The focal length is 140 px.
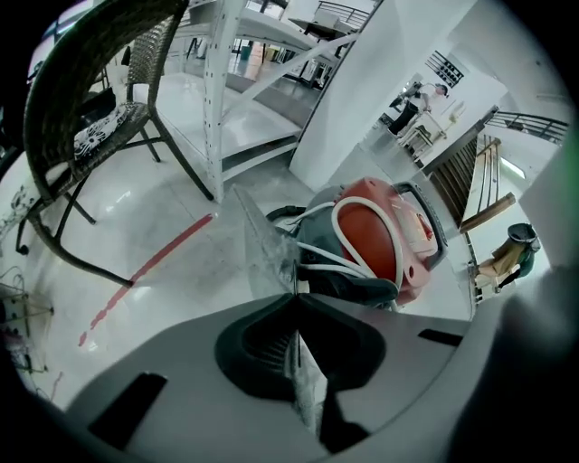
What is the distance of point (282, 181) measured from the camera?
0.68m

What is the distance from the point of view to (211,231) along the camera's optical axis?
44.2 cm

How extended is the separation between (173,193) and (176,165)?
0.17 metres

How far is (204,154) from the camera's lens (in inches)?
14.12

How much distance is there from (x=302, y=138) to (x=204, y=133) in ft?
1.45

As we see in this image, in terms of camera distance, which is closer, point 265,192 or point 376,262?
point 376,262

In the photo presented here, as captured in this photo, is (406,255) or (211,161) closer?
(406,255)

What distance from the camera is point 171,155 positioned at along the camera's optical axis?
0.49m

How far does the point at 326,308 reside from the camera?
0.247 ft

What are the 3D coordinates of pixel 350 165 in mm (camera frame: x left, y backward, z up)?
(-325, -668, 351)

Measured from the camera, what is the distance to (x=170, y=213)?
0.41 metres

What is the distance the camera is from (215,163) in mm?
345

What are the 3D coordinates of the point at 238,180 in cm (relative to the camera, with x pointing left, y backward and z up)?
(23.4, -57.6, 22.7)

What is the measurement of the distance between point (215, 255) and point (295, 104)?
85.4cm

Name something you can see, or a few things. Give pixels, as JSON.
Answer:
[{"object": "thin clear sheet", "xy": [261, 243]}]

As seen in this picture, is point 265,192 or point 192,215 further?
point 265,192

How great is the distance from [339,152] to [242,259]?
1.941 ft

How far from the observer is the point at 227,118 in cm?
49.1
